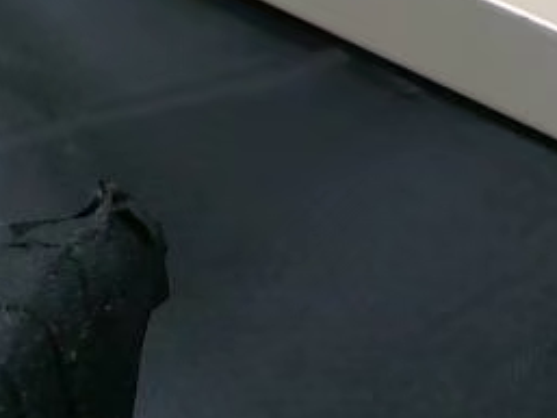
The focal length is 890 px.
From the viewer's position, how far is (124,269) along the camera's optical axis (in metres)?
0.092

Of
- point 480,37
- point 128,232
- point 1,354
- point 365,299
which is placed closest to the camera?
point 1,354

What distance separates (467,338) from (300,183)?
0.225 feet

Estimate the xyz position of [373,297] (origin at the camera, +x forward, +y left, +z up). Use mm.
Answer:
(221, -24, -22)

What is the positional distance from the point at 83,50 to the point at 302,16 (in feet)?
0.258

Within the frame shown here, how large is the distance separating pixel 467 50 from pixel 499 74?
14 mm

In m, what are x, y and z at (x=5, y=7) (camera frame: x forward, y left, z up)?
(0.306, 0.092, 0.069)

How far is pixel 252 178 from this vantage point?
252mm

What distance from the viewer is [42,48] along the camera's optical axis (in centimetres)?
29.0

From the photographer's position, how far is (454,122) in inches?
11.23

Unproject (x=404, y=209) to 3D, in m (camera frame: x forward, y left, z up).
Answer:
(0.248, -0.036, 0.000)

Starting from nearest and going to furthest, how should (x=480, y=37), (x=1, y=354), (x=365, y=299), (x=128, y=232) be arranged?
(x=1, y=354) → (x=128, y=232) → (x=365, y=299) → (x=480, y=37)

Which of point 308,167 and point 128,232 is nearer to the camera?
point 128,232

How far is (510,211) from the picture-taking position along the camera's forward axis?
0.831ft

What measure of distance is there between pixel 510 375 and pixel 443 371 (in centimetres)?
1.6

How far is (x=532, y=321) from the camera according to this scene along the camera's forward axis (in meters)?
0.219

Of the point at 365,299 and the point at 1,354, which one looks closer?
the point at 1,354

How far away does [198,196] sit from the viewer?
244mm

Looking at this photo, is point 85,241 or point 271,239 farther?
point 271,239

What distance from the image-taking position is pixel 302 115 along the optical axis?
27.9cm

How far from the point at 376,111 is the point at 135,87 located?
0.252 ft

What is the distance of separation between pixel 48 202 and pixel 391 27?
0.131 m

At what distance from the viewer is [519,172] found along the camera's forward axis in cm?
26.8
